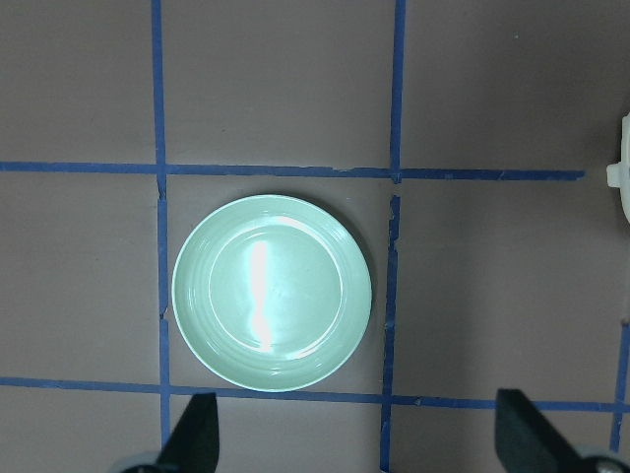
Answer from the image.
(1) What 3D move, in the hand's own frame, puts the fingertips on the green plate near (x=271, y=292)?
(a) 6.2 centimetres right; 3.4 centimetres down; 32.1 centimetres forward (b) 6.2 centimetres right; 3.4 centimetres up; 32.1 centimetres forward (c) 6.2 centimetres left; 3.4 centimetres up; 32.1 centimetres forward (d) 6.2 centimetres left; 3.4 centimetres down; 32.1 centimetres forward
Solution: d
